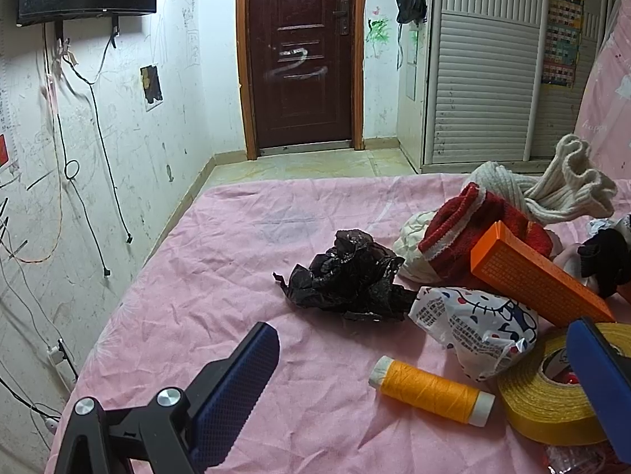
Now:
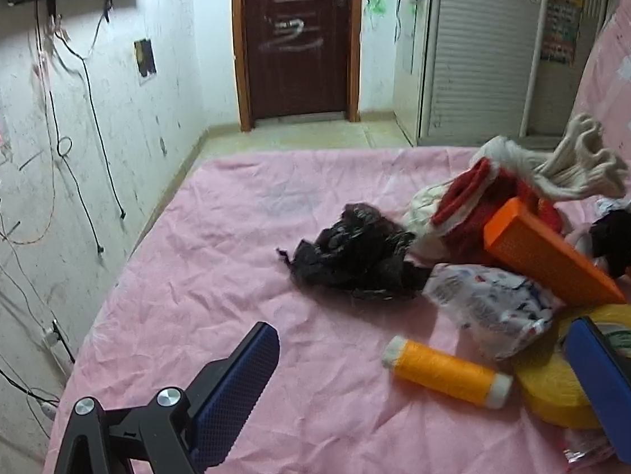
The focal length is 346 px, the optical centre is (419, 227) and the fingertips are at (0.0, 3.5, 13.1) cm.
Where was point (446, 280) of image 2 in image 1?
[430, 302]
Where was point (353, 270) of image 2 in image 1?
[345, 293]
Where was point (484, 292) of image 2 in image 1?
[466, 313]
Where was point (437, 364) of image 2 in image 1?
[422, 383]
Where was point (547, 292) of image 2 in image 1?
[532, 312]
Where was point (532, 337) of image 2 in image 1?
[515, 356]
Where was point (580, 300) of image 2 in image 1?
[566, 319]
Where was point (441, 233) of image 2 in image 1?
[429, 257]
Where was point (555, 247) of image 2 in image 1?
[540, 268]
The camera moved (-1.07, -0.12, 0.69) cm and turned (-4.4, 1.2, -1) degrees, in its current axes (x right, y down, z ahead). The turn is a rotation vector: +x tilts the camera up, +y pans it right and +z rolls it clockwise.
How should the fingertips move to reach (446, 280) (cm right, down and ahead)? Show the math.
In image 1: (430, 302)
Lens distortion: small
Without the rotation = (430, 302) rotated by (4.4, -1.2, 1) degrees = (422, 275)
Parallax in x = 422 - 446 = -24 px
Pixels from centre = 422 - 419 = 3 px
Depth = (focal length * move right - pixels from centre * move ahead) / parallax = (346 * (-1.07) - 3 * 0.69) / (-24) = (-370.22 - 2.07) / (-24) = -372.29 / (-24) = 15.5 cm
Right of the camera = (x - centre x) * depth / focal length = (446 - 419) * 15.5 / 346 = 1.2 cm
Down from the camera = (y - centre y) * depth / focal length = (280 - 227) * 15.5 / 346 = 2.4 cm
Offset = (right, down, depth) - fingertips = (1.2, 2.4, 15.5) - (0.0, 3.5, 13.1) = (1.2, -1.1, 2.4) cm
Would the fingertips close on that exact spot? no
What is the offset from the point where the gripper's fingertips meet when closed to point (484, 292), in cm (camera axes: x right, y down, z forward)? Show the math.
In image 1: (466, 313)
Lens distortion: small
Without the rotation = (466, 313) rotated by (4.4, -1.2, 1) degrees = (457, 286)
Parallax in x = 457 - 484 = -27 px
Pixels from centre = 457 - 419 = 38 px
Depth = (focal length * move right - pixels from centre * move ahead) / parallax = (346 * (-1.07) - 38 * 0.69) / (-27) = (-370.22 - 26.22) / (-27) = -396.44 / (-27) = 14.7 cm
Right of the camera = (x - centre x) * depth / focal length = (484 - 419) * 14.7 / 346 = 2.8 cm
Down from the camera = (y - centre y) * depth / focal length = (292 - 227) * 14.7 / 346 = 2.8 cm
Offset = (right, down, depth) - fingertips = (2.8, 2.8, 14.7) - (0.0, 3.5, 13.1) = (2.8, -0.7, 1.6) cm
Would the fingertips close on that exact spot? no
